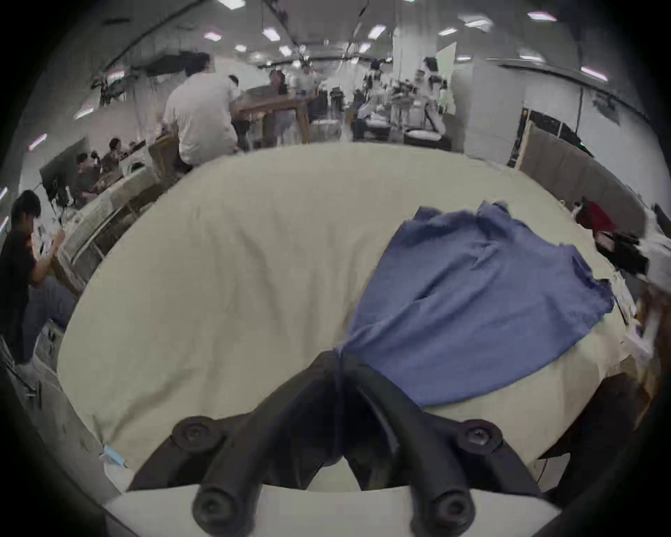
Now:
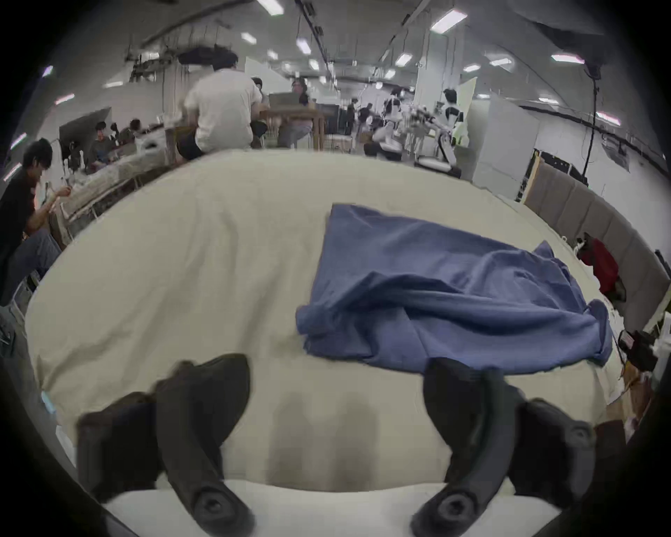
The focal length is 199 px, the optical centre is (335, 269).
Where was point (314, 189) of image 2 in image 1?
[319, 192]
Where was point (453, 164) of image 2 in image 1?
[443, 133]
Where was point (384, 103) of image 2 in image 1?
[364, 79]
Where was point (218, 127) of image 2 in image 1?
[201, 135]
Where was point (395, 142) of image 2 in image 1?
[380, 117]
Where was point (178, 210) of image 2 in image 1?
[192, 237]
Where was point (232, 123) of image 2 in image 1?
[214, 129]
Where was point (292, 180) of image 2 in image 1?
[295, 185]
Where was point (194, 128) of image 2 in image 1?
[177, 142]
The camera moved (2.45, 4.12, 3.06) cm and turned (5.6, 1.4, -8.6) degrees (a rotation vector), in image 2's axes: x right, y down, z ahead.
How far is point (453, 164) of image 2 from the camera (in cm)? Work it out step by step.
Same point in image 1: (443, 133)
Lens distortion: too large to triangulate
Estimated depth ≈ 238.2 cm
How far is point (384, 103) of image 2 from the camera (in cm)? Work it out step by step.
Same point in image 1: (364, 79)
Lens distortion: too large to triangulate
Estimated depth ≈ 261.7 cm
